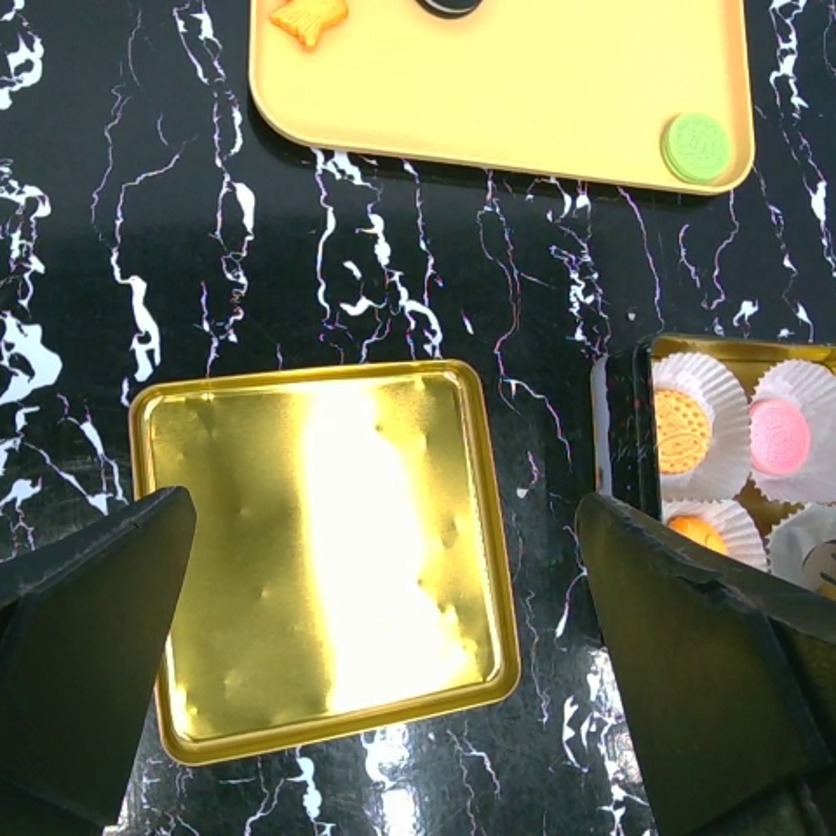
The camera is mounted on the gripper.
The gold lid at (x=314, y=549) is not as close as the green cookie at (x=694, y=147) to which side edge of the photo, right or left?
Right
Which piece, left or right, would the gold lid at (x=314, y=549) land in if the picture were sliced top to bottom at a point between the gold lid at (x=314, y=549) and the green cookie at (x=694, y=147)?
Left
